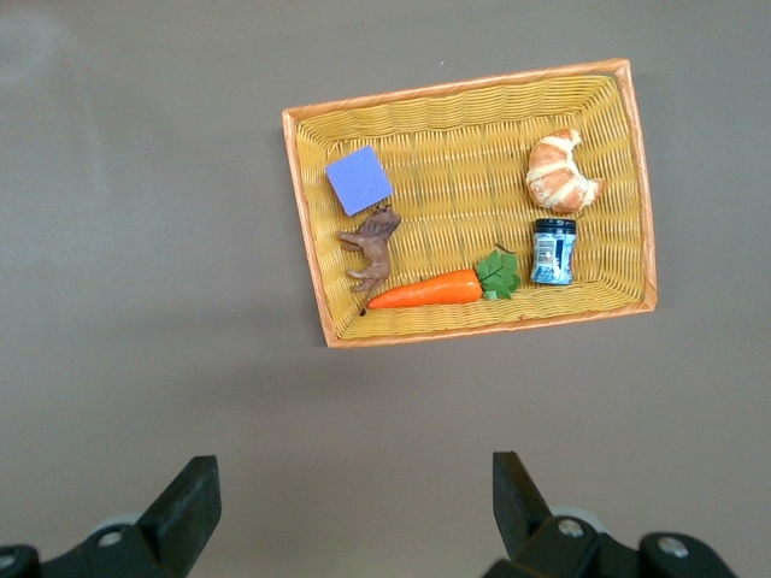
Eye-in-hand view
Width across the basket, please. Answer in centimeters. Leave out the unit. 39.5
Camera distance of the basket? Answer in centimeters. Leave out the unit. 58.0
